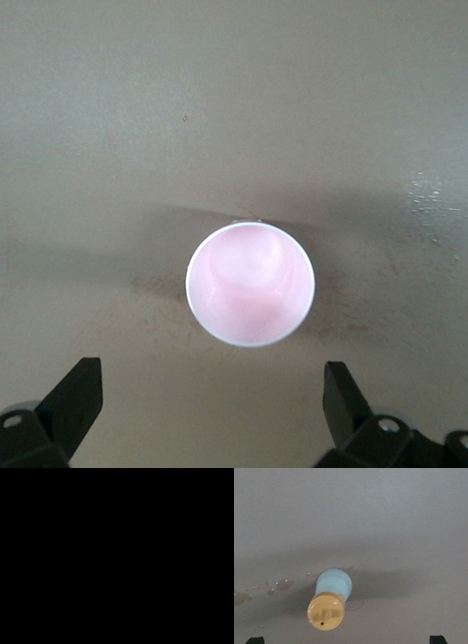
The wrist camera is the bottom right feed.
Input: Advance the TCP 200mm along its approach direction: would it remain short of the sauce bottle at (327, 606)? (Y/N)
Output: Y.
Input: Gripper aimed at the sauce bottle at (327, 606), within 40mm? (Y/N)
Output: N.
